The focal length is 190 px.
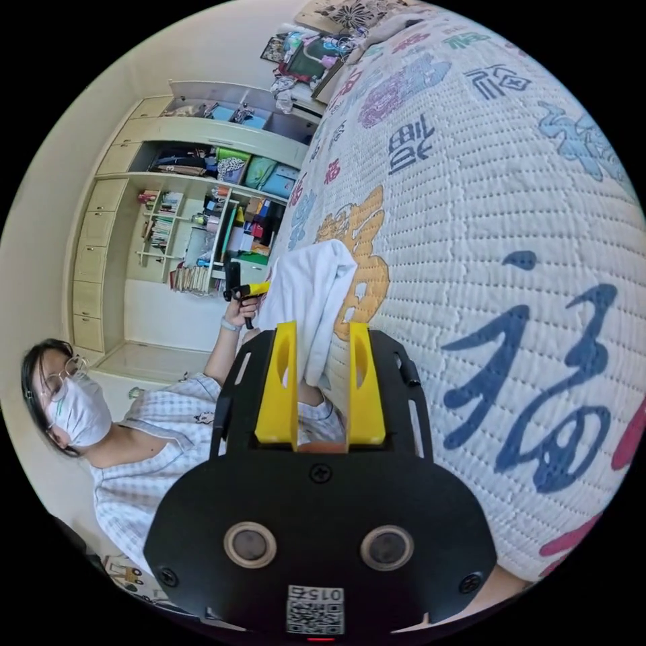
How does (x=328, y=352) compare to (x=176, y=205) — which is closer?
(x=328, y=352)

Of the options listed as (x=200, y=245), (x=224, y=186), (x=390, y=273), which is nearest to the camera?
(x=390, y=273)

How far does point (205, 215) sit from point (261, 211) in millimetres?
674

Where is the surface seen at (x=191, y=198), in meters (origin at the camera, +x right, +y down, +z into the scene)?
(-1.614, -1.570, 1.640)

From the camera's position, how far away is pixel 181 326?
2.083 metres

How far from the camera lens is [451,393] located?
78mm

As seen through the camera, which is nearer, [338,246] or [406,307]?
[406,307]

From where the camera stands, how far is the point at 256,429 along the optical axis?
0.197 feet

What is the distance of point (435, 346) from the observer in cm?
9.3

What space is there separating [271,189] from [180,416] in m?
2.223

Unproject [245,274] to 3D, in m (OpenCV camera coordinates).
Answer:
(-0.809, -0.550, 1.815)

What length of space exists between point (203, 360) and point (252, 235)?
1.623 m

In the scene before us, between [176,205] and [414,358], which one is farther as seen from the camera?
[176,205]

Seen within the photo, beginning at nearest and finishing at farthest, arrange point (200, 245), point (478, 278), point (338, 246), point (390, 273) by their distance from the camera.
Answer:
point (478, 278), point (390, 273), point (338, 246), point (200, 245)

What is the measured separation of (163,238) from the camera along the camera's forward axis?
5.244ft

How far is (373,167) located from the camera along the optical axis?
0.157 m

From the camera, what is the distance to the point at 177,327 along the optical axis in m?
2.064

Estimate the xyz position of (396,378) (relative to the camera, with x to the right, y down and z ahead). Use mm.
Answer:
(32, 22, 79)

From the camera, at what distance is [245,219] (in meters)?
1.814

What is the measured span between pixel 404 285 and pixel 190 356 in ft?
8.745

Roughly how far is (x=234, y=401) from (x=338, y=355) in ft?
0.393

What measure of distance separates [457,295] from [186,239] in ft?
8.701

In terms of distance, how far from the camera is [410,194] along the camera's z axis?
0.375 feet
